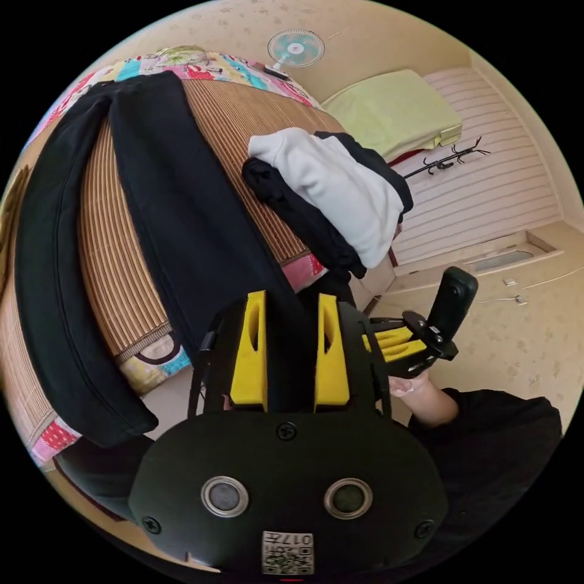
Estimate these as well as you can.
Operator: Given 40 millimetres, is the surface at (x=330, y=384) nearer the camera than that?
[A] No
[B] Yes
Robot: A
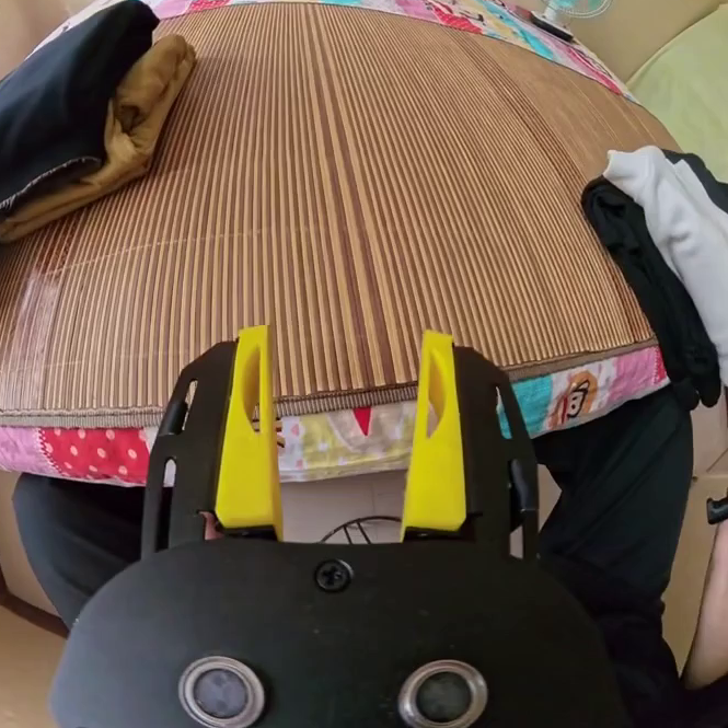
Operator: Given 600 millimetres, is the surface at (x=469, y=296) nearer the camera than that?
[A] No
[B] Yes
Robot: B
